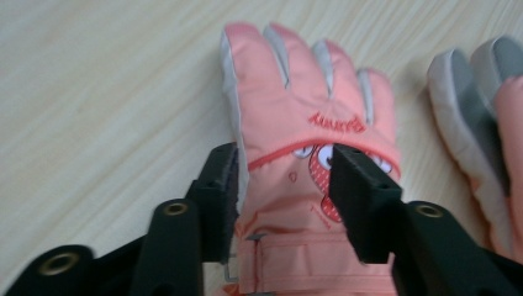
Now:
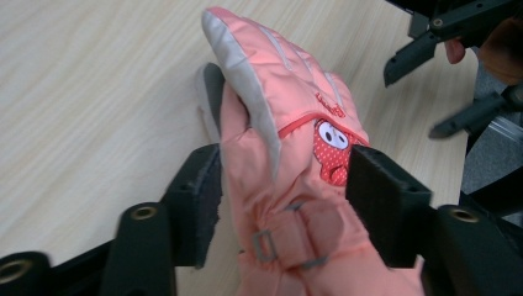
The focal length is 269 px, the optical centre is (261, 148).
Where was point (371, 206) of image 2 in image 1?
on the gripper
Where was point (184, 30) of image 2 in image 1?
[387, 17]
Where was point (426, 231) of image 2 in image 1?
on the gripper
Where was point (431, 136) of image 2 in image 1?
moved
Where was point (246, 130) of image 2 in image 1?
moved
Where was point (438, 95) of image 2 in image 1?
out of view
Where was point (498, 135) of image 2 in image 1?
out of view
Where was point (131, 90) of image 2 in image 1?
hidden
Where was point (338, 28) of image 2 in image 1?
out of view
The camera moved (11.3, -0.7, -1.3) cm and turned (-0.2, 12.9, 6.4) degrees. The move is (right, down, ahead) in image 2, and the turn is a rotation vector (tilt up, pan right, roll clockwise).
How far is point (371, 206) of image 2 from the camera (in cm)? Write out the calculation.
Same point in image 1: it moves with the camera, so can't triangulate
Estimated depth ~ 8.2 cm
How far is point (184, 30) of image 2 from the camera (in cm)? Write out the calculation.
Same point in image 1: (387, 17)
Lens distortion: small
Without the rotation = (387, 17) rotated by (0.2, -12.9, -6.4) degrees = (305, 16)
Parallax in x = 305 - 184 = 121 px
Pixels from centre = 305 - 261 = 44 px
Depth = (focal length * move right - pixels from centre * move ahead) / parallax = (269 * 11.3 - 44 * (-1.3)) / 121 = (3039.7 - (-57.2)) / 121 = 3096.9 / 121 = 25.6 cm
